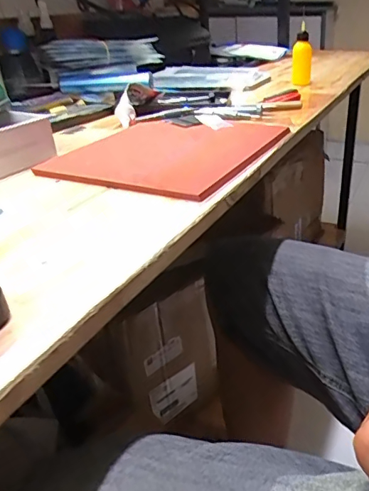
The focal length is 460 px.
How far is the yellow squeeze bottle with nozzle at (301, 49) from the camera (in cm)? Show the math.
Edge pixels: (303, 20), (301, 86)
Actual size ≈ 12.4 cm
Size in pixels = √((303 - 301)² + (86 - 20)²) = 66 px
Depth = focal length · actual size / size in pixels = 460 · 12.4 / 66 = 86.4 cm
